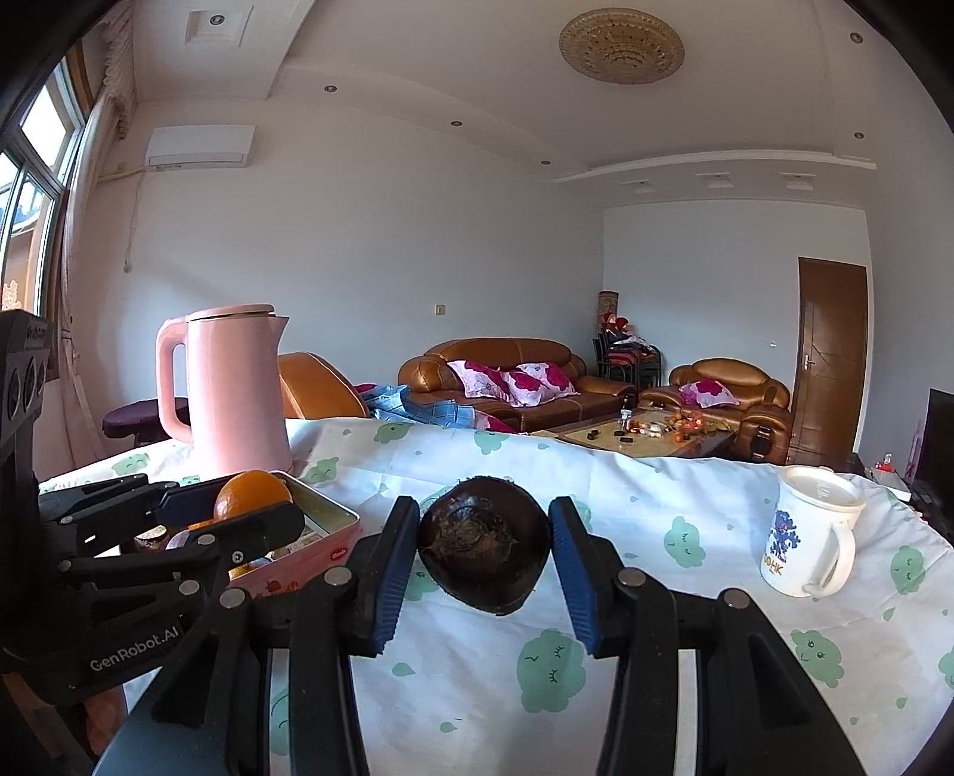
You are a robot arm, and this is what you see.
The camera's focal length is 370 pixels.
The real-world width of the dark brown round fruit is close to 4.2 cm.
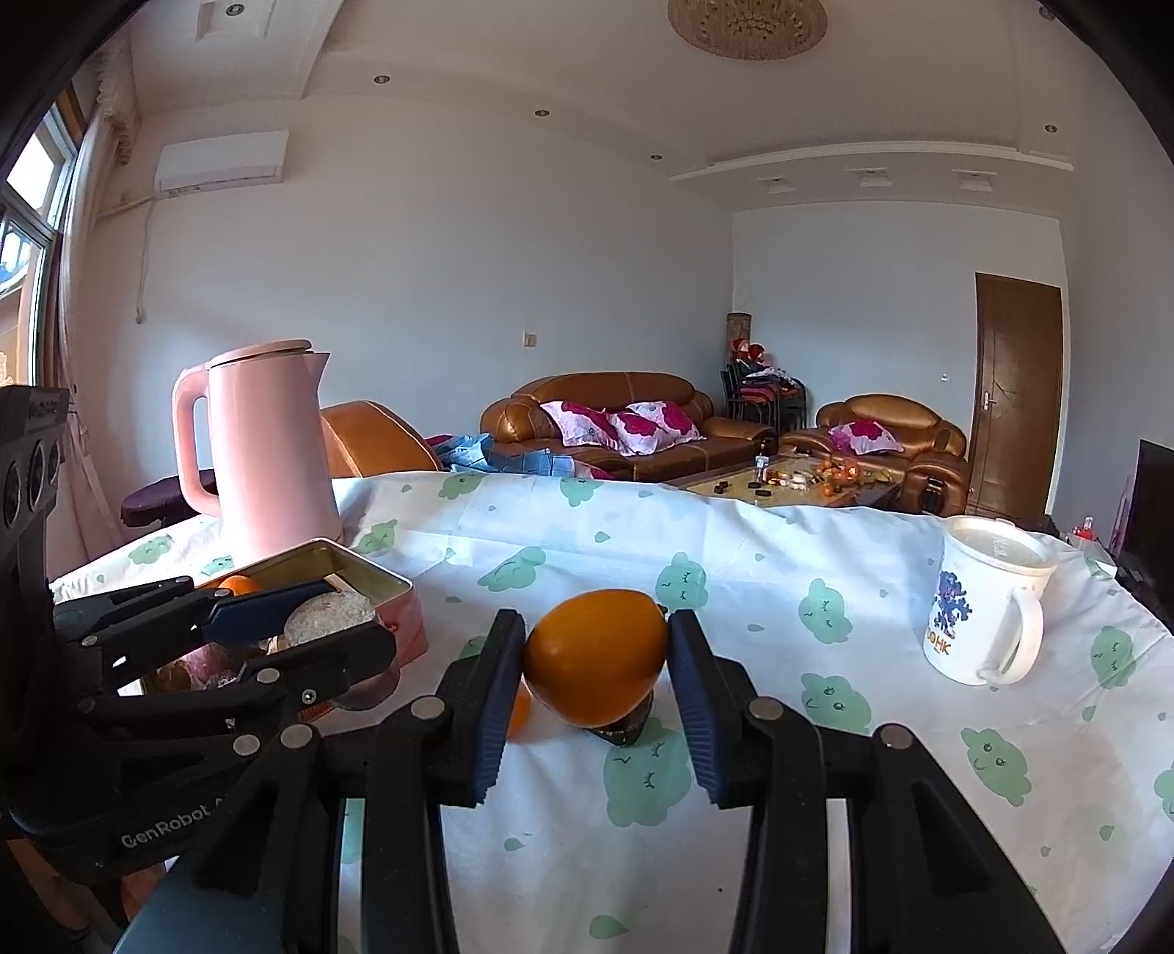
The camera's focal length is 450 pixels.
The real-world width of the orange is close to 3.5 cm.
